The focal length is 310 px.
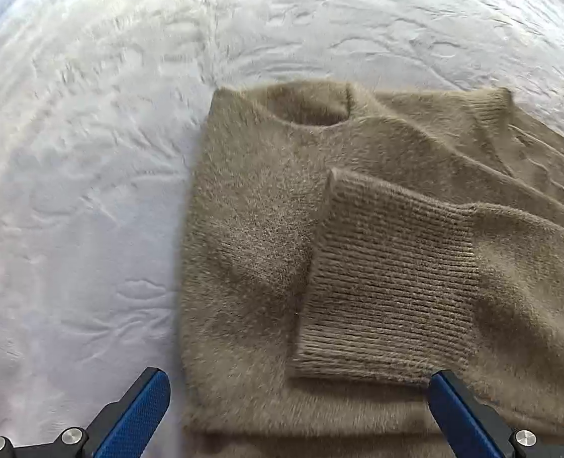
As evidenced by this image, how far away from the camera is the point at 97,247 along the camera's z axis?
0.145 m

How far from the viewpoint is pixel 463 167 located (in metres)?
0.157

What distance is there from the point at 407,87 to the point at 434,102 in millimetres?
22

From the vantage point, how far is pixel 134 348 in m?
0.129

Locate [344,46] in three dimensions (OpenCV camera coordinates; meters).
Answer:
(0.043, -0.136, 0.197)

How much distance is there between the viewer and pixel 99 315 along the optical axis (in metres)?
0.133

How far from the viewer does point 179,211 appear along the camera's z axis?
15.3 centimetres

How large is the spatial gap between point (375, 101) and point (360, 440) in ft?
0.603

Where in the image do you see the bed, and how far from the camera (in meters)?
(42, 189), 0.157 meters

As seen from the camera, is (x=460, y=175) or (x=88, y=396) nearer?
(x=88, y=396)

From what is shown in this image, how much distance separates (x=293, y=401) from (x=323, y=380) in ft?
0.053

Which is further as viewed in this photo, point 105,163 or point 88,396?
point 105,163

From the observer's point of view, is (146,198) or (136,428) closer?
(136,428)

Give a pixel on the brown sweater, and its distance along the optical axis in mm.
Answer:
[274,240], 138 mm

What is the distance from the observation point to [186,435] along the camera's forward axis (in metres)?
0.115

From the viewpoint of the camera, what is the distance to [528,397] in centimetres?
10.9

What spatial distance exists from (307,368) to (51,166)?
0.658 ft

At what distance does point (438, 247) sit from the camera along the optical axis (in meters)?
0.136

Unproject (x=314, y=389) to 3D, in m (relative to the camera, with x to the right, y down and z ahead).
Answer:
(0.014, 0.068, 0.119)
